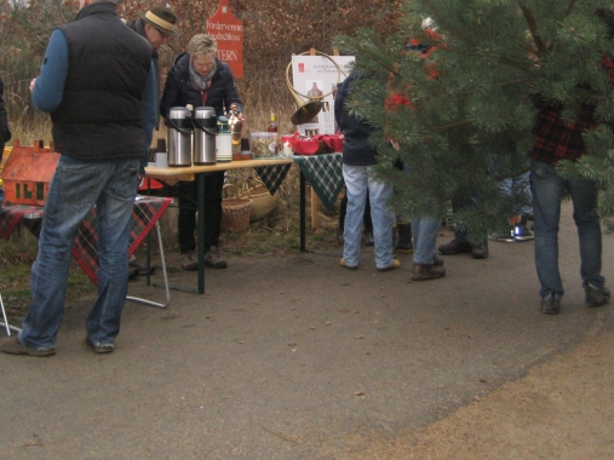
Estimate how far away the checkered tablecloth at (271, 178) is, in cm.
760.4
